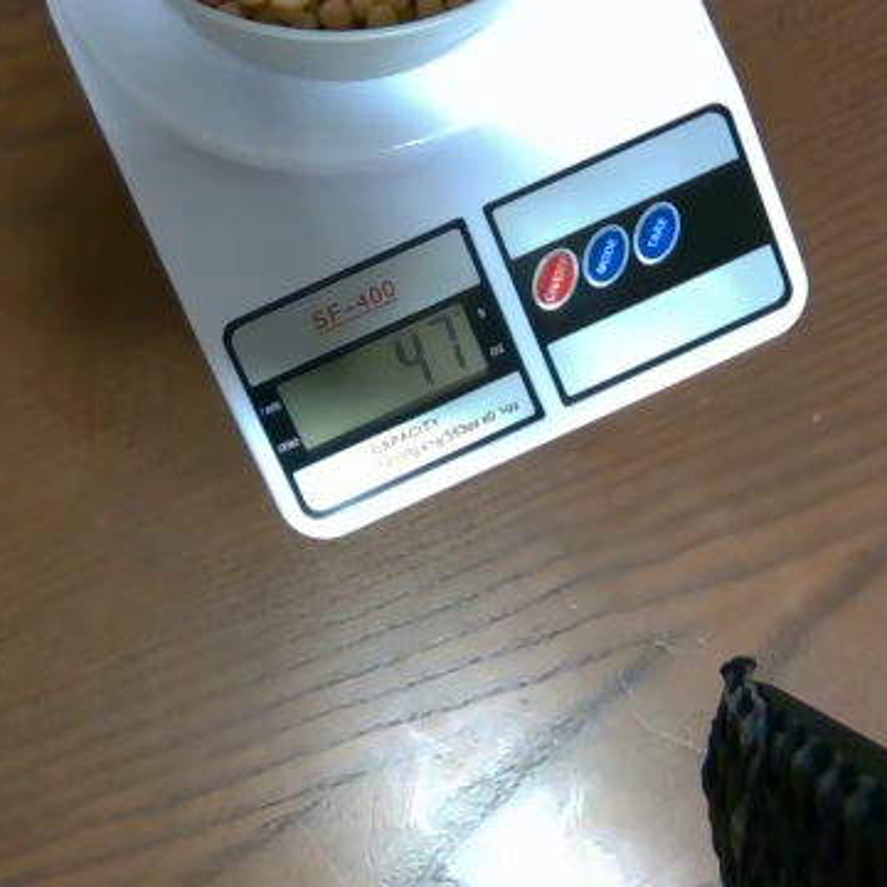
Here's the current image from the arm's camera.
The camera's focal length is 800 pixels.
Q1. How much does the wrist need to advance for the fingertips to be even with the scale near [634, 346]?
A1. 5.0 in in the pointing direction.

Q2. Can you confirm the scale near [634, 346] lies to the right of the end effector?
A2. yes

